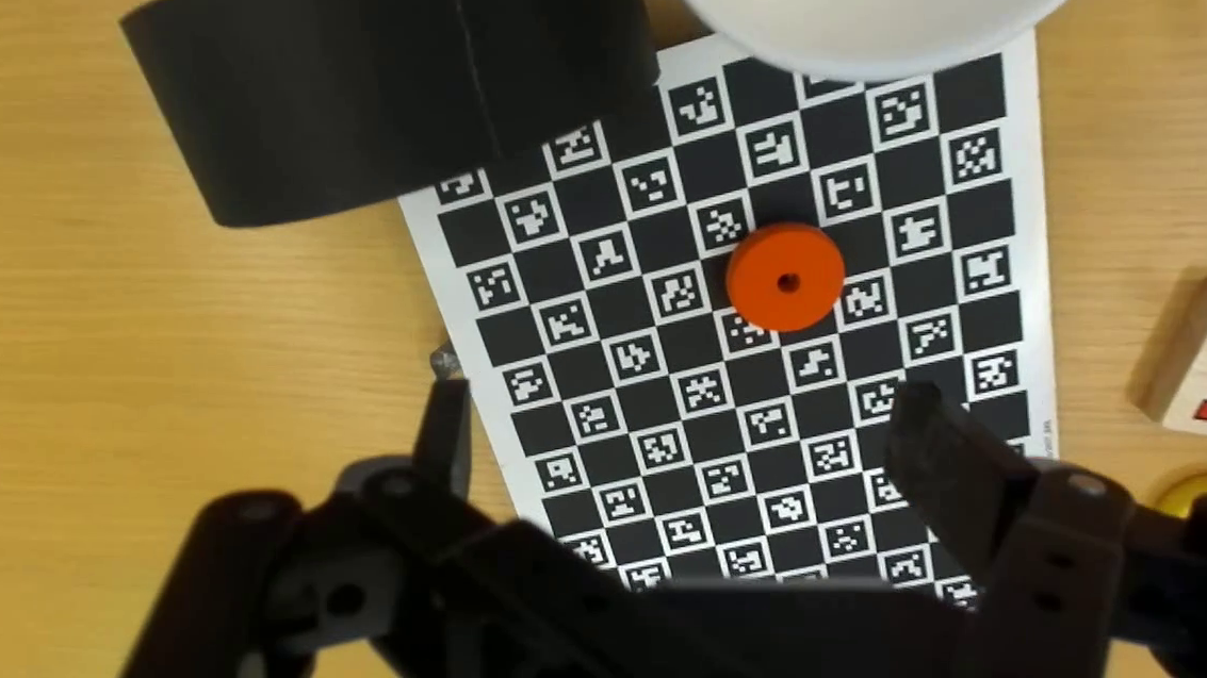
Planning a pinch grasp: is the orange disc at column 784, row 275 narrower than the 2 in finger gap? Yes
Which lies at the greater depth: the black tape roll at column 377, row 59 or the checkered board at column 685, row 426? The checkered board
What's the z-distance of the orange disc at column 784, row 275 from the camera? About 264 mm
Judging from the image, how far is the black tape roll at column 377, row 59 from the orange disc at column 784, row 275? About 169 mm
